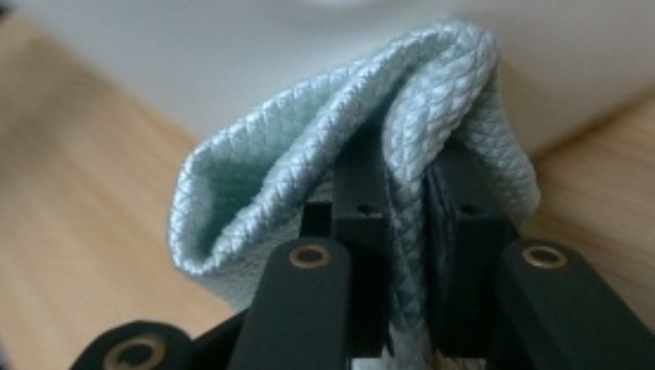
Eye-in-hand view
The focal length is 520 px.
Input: Estimate how far the point at (x=525, y=29) lies from the cloth at (x=414, y=115) in the physical scene. Report lengths in millimeters. Roughly is fine.
Output: 30 millimetres
Input: depth of the cloth at (x=414, y=115)
Report lengths in millimeters. Roughly is fine.
Output: 91 millimetres
Input: Depth to the point at (x=383, y=8), please. Report lengths in millimeters. Roughly is fine.
Output: 94 millimetres
